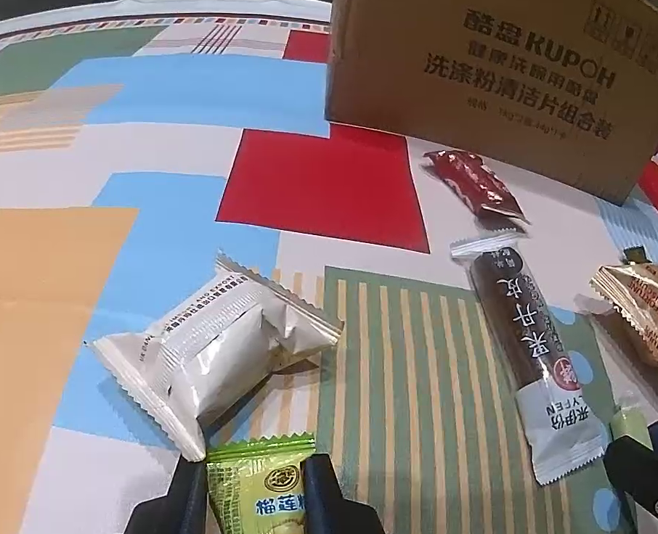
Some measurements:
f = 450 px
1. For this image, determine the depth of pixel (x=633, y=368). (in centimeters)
About 17.7 cm.
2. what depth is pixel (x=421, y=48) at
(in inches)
About 9.0 in.
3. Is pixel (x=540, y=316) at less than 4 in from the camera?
No.
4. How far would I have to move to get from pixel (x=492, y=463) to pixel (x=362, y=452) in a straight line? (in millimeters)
About 46 mm.
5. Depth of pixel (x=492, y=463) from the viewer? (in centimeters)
About 13.2 cm.
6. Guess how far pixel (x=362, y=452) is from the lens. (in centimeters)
About 12.7 cm.
